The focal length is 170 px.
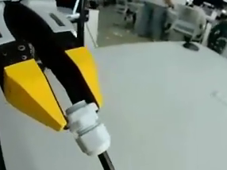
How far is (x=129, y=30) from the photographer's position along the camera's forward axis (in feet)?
13.36

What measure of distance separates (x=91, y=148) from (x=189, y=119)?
1.074 feet

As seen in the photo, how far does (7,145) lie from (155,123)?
0.30 m

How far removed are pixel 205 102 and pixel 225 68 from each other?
0.46 m

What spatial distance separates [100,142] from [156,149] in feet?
0.71

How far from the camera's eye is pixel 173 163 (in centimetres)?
24.9

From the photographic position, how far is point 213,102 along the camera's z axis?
43.1 cm

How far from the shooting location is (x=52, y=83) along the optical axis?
43.6 cm

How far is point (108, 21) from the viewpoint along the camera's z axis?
14.969 ft

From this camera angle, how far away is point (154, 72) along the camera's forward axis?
545mm

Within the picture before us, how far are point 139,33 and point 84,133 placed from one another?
12.513ft

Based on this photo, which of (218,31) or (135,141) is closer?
(135,141)

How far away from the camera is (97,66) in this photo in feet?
1.77

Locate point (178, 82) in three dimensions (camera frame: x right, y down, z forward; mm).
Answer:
(205, -16, 506)

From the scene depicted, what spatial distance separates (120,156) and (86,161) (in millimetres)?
58

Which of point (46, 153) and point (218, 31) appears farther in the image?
point (218, 31)

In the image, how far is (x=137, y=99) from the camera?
399 millimetres

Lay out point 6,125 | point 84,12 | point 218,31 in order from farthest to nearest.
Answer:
point 218,31
point 84,12
point 6,125

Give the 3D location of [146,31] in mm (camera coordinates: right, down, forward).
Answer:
(695, -1203, 3530)

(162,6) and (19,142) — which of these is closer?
(19,142)

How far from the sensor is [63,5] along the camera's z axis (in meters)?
0.63

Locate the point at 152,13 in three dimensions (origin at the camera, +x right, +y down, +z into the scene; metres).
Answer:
(0.759, -1.513, 3.224)

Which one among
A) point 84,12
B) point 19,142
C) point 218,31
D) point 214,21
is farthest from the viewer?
point 214,21
